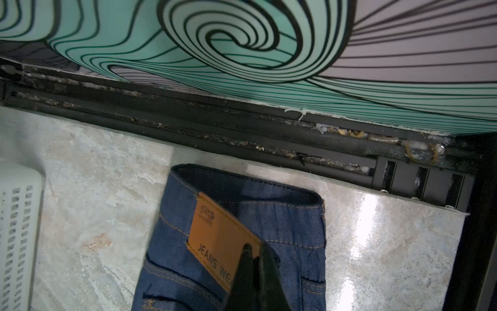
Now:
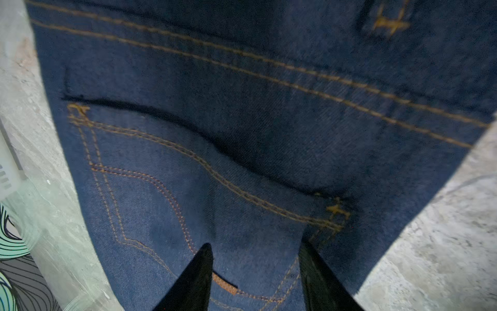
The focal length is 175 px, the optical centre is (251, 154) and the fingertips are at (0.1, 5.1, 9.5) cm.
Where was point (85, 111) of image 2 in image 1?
[152, 303]
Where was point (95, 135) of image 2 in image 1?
out of view
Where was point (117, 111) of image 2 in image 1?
[167, 302]
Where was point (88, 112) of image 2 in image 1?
[153, 303]
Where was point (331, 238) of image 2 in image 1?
out of view
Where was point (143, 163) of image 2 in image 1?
out of view
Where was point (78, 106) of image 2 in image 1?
[149, 300]
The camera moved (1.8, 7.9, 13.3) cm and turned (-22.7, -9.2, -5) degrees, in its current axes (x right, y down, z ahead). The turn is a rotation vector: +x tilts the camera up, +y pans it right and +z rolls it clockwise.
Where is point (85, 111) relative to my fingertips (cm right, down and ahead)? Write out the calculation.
In image 1: (152, 303)
Lens distortion: small
With the camera's turn undone = (152, 303) rotated by (22.7, 9.2, 5) degrees = (194, 199)
Shift in x = 194 - 85 = 109 px
Pixels from centre = 194 - 251 = -57 px
Depth = (focal length × move right - pixels from centre × move ahead) / shift = (175 × 1.8 - (-57) × 13.3) / 109 = (315 - (-758.1)) / 109 = 1073.1 / 109 = 9.8 cm
Right of the camera ≈ -9.4 cm
Down from the camera ≈ -2.2 cm
Offset = (right, down, depth) - fingertips = (-9.4, -2.2, 9.8) - (0.1, 5.1, 9.5) = (-9.5, -7.3, 0.3) cm
Between the fingers? no
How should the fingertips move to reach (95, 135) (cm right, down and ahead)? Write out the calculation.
In image 1: out of view, so can't triangulate
Depth by eye ≈ 10.6 cm
Right of the camera = (x - centre x) × depth / focal length = (95 - 251) × 10.6 / 175 = -9.4 cm
Down from the camera = (y - centre y) × depth / focal length = (135 - 154) × 10.6 / 175 = -1.2 cm
Offset = (right, down, depth) - fingertips = (-9.4, -1.2, 10.6) - (0.1, 5.1, 9.5) = (-9.5, -6.3, 1.1) cm
Between the fingers? no
